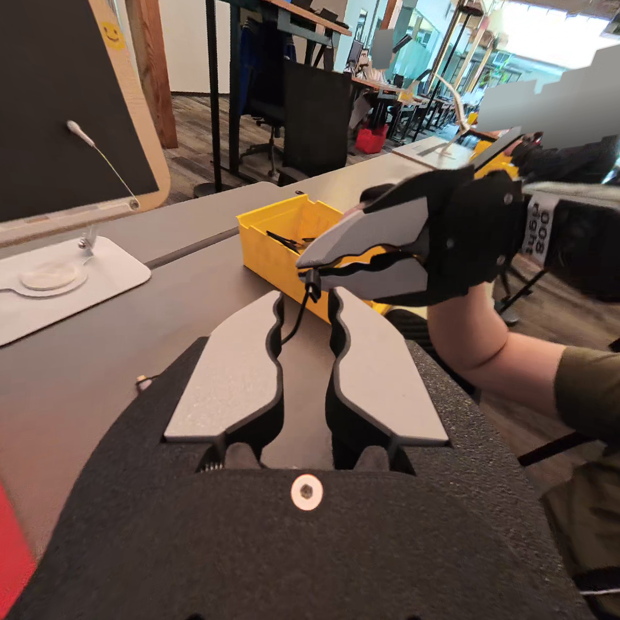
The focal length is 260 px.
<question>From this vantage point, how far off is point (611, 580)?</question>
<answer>around 24.3 centimeters</answer>
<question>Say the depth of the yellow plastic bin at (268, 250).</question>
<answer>around 45.2 centimeters</answer>
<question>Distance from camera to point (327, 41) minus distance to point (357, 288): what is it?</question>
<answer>around 206.1 centimeters</answer>
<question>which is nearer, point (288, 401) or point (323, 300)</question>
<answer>point (288, 401)</answer>
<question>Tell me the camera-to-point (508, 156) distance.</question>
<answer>around 170.9 centimeters</answer>
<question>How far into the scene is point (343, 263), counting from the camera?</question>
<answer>around 59.2 centimeters</answer>
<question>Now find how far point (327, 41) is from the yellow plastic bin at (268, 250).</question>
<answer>around 285.7 centimeters</answer>
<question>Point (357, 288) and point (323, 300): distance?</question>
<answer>around 25.7 centimeters</answer>
